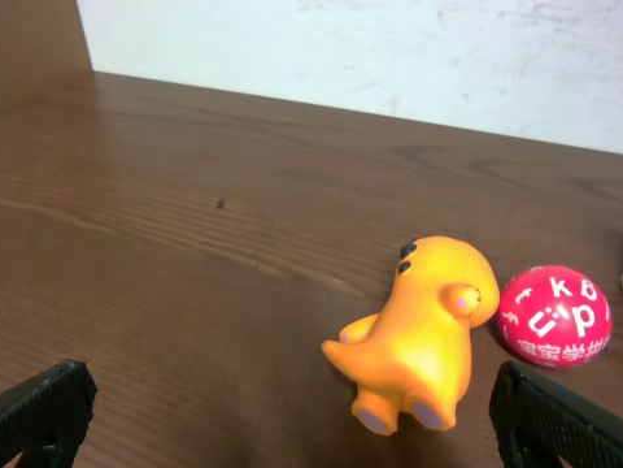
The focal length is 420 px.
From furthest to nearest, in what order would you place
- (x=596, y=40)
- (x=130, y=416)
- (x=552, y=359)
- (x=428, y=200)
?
(x=596, y=40) → (x=428, y=200) → (x=552, y=359) → (x=130, y=416)

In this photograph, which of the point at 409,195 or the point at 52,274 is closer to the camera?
the point at 52,274

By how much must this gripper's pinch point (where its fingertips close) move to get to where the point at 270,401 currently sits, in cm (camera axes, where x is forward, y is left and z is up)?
(15.7, 1.8, -6.6)

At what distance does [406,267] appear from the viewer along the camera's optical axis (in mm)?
275

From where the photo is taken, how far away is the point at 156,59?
2.097 ft

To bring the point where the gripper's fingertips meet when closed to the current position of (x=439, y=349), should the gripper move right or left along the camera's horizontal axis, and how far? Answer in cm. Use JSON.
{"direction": "right", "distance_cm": 7.1}

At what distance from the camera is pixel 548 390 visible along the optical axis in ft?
0.268

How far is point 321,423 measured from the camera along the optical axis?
0.800ft

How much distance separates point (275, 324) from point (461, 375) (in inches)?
5.06

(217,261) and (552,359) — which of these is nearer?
(552,359)

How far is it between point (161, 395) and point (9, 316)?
0.436 feet

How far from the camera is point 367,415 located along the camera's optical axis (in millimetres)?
228

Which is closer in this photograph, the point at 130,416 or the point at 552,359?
the point at 130,416

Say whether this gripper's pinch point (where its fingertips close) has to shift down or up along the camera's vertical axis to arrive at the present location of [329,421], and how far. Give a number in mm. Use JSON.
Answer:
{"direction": "down", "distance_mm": 75}

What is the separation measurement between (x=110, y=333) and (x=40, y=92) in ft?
1.605

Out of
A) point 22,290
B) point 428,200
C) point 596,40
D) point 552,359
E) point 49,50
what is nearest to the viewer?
point 552,359

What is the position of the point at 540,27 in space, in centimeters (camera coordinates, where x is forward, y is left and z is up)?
(49.1, -25.9, 23.4)

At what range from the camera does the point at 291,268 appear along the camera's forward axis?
1.125 ft

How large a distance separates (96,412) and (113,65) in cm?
60.5

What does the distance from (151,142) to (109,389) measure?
32.9cm

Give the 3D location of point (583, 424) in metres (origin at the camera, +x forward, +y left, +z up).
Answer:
(0.071, -0.044, -0.031)

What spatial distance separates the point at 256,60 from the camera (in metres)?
0.600

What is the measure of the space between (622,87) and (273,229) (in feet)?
1.464

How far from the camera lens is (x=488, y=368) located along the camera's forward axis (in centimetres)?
28.4

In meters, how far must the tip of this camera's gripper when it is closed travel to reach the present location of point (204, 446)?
0.164

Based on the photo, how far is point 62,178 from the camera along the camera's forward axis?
0.421m

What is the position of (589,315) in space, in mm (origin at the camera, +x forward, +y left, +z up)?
(251, -160, -47)
